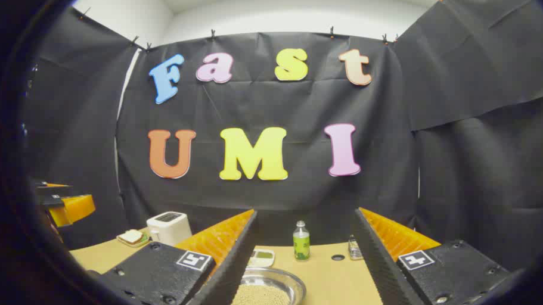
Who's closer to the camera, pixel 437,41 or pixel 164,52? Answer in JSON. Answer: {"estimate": "pixel 437,41"}
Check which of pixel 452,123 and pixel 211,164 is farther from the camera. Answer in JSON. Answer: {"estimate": "pixel 211,164"}
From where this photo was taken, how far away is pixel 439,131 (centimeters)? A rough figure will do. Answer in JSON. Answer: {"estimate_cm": 66}
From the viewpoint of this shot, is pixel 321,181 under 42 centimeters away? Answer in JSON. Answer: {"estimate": false}
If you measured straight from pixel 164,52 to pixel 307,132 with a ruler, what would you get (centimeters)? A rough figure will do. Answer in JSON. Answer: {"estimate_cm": 121}
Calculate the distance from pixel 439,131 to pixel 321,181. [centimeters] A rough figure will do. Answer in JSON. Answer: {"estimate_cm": 68}
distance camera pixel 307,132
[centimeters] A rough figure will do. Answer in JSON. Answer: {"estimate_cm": 98}
